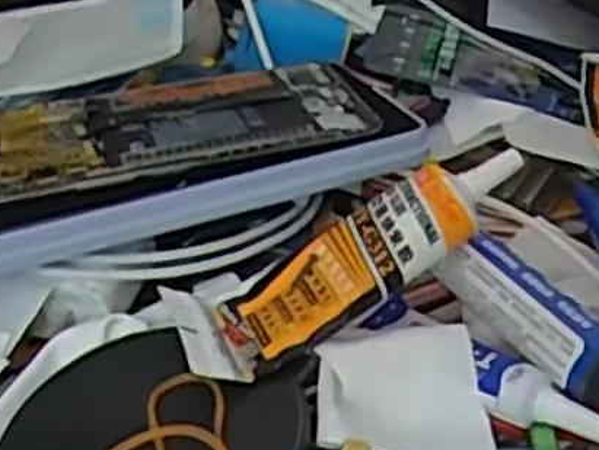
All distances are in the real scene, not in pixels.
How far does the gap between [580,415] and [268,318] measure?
10.8 centimetres

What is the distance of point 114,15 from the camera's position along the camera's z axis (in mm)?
489

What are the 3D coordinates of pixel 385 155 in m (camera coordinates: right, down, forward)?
(0.034, -0.028, 0.403)

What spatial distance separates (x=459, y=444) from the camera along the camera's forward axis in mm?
325

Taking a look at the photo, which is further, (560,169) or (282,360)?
(560,169)

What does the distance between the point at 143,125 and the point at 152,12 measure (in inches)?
3.80

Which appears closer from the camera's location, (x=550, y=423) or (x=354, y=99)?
(x=550, y=423)

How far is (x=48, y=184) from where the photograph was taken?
14.98 inches

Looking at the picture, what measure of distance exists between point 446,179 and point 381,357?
0.064 m

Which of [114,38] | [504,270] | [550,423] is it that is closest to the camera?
[550,423]

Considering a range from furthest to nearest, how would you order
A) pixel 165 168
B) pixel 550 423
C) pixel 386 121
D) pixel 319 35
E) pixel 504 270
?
pixel 319 35, pixel 386 121, pixel 165 168, pixel 504 270, pixel 550 423

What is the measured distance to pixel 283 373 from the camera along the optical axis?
0.337 metres

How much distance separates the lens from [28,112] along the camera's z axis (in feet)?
1.395

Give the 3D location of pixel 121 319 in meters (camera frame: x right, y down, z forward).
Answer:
(-0.063, 0.034, 0.369)

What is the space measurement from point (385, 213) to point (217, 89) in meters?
0.128

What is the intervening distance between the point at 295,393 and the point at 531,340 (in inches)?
3.10

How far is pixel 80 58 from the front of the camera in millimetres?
464

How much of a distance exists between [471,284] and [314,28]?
21.5 cm

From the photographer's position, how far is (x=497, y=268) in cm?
35.0

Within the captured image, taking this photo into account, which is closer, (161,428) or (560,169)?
(161,428)

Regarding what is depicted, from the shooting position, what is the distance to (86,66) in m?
0.459

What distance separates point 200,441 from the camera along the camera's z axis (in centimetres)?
31.6

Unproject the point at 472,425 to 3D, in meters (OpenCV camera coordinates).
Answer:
(0.055, 0.064, 0.326)
